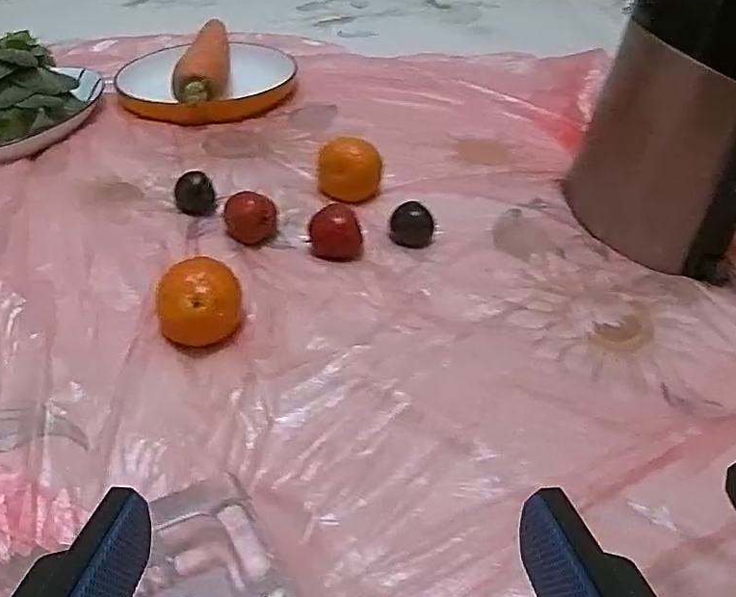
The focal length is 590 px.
How much farther from the camera is pixel <529, 354> than pixel <61, 409> (cm)? Tell me briefly.
Answer: Looks like 5.3 centimetres.
How far is pixel <160, 417> from me, looking through this camera (cm)? Answer in a sentence.
Answer: I'd estimate 24.8 centimetres.
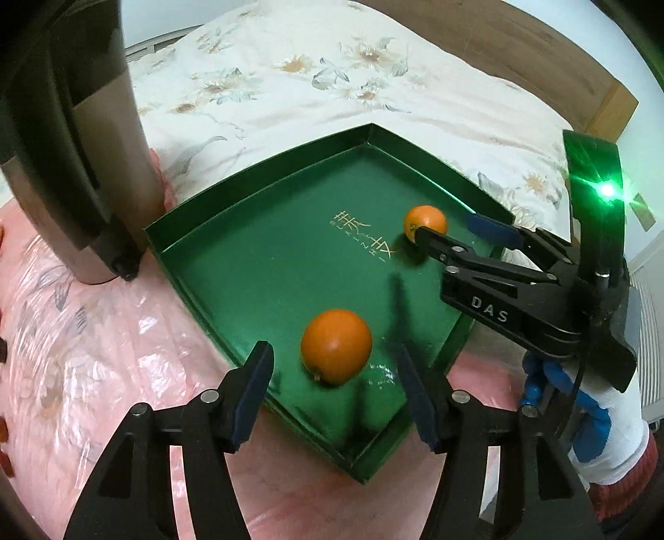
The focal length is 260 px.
How much farther from the camera is pixel <291, 109> than pixel <119, 326> (cm)? Tell me briefly.
Answer: Looks like 17.4 centimetres.
How far is pixel <147, 337> from me, looking through this camera (cm)? Answer in a sentence.
Answer: I'd estimate 13.9 centimetres.
